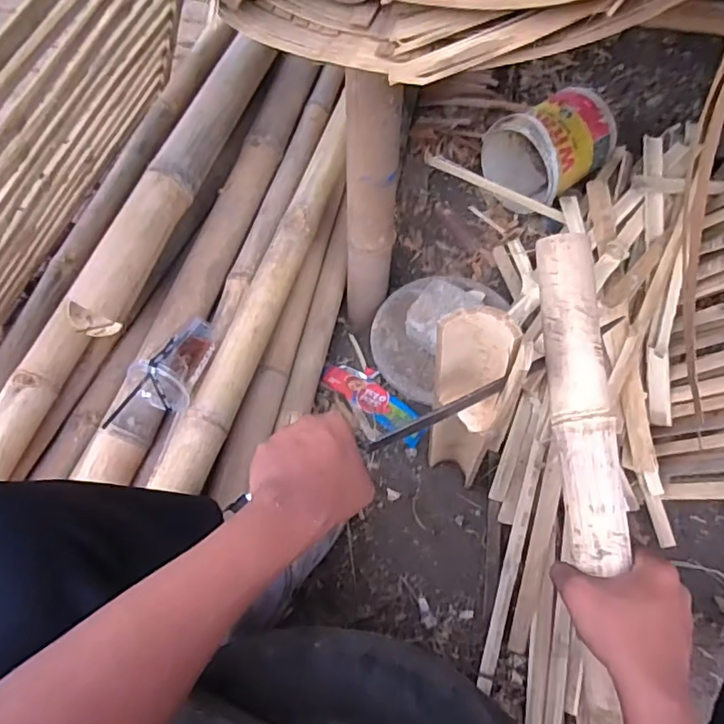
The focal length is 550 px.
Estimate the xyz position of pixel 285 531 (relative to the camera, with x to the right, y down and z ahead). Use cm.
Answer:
(-5.2, 11.5, 37.5)

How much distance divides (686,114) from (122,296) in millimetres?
1195

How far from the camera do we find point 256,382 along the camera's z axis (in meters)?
0.845

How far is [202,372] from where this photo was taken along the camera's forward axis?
78.7cm

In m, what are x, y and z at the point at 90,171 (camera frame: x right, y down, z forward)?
(-0.481, -0.337, 0.972)

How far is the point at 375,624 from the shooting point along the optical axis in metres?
0.786

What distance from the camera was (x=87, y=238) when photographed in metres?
0.956

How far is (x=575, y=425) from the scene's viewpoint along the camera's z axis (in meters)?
0.456

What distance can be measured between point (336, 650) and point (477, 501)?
35.4 centimetres

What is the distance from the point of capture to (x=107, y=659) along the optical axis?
0.960 ft

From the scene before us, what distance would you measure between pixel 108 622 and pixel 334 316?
70.7 cm

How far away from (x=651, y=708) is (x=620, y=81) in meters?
1.335

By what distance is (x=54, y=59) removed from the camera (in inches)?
25.11

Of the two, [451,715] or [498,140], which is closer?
[451,715]

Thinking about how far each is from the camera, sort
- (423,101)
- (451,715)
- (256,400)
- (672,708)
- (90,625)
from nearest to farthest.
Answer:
(90,625) → (672,708) → (451,715) → (256,400) → (423,101)

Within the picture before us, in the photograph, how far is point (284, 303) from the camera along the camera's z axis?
87.3 cm

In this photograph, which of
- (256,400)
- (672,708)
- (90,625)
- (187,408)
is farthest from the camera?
(256,400)

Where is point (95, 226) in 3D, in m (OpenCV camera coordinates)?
(-0.469, -0.239, 0.965)

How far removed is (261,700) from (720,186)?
3.425 feet

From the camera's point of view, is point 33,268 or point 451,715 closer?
point 451,715

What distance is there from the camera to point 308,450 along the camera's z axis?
43.6 cm

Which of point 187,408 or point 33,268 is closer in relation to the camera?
point 187,408

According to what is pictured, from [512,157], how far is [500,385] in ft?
2.496
